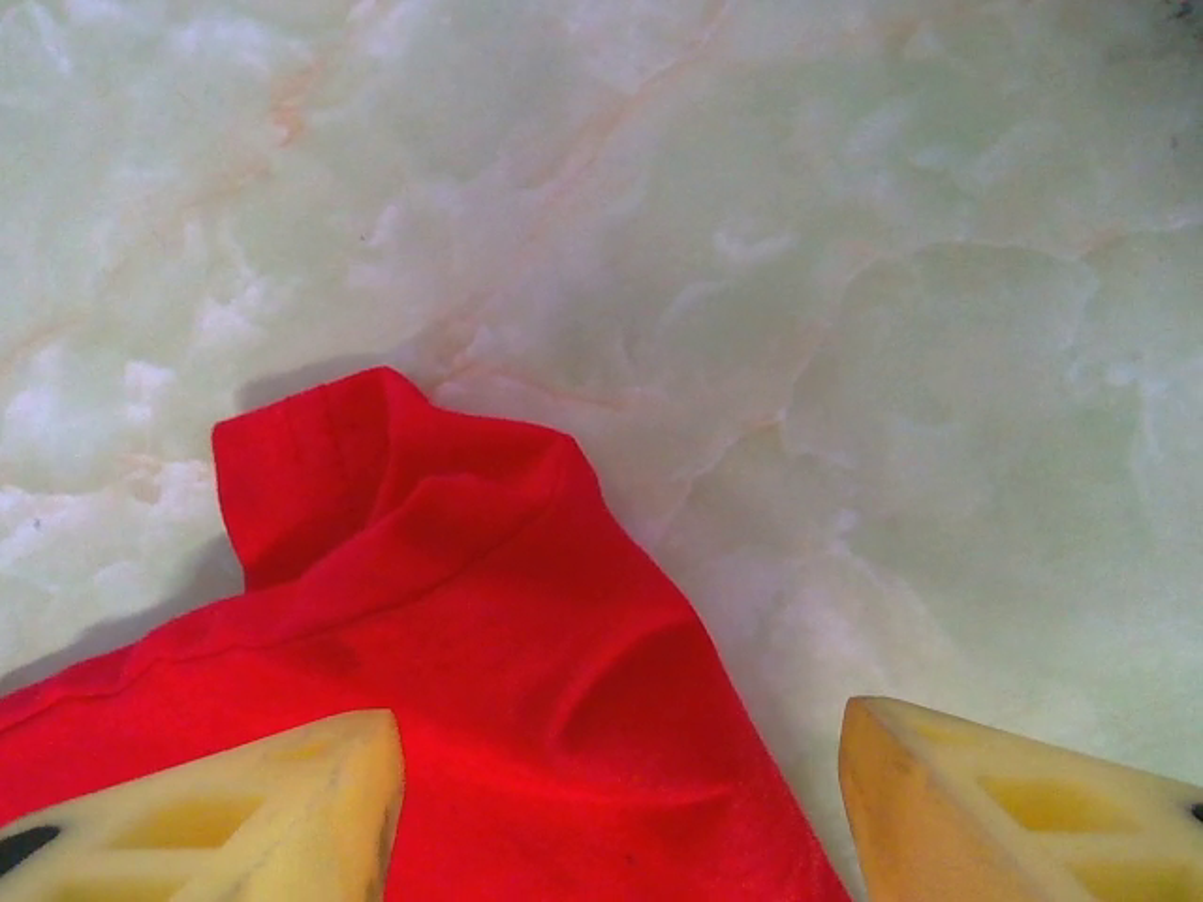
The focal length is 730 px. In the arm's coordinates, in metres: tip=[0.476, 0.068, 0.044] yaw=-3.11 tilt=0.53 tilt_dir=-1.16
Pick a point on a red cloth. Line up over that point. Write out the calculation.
Red cloth: at (444, 574)
Going straight down, the gripper lands at: (647, 695)
Gap right in the image ≈ -0.031 m
Gap up in the image ≈ 0.019 m
Image right, in the arm's axes = (cos(yaw), sin(yaw)) = (cos(-3.11), sin(-3.11)) = (-1.000, -0.032)
Image up, in the arm's axes = (-sin(yaw), cos(yaw)) = (0.032, -1.000)
Move = gap right × image right + gap up × image up = -0.031 × (-1.000, -0.032) + 0.019 × (0.032, -1.000) = (0.032, -0.018) m
Target = tip + move = (0.476, 0.068) + (0.032, -0.018) = (0.508, 0.050) m
Distance to move = √(0.032² + (-0.018)²) = 0.037 m
Lined up before the move (within 0.02 m)? 0.037 ≥ 0.02, so no
